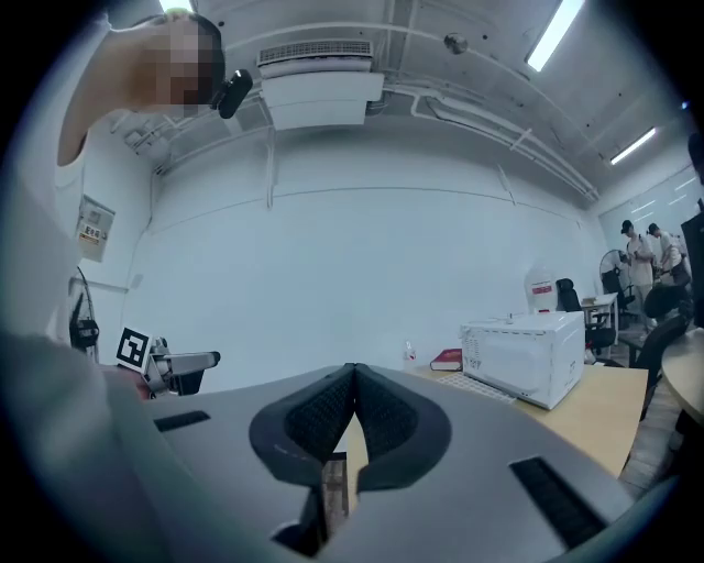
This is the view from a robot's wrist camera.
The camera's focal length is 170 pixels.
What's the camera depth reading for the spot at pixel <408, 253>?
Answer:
The camera is 1.21 meters from the spot at pixel <408, 253>.
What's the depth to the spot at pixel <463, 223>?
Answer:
It's about 1.30 meters away.
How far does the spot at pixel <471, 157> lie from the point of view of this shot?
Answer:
It's roughly 1.52 meters from the lens.
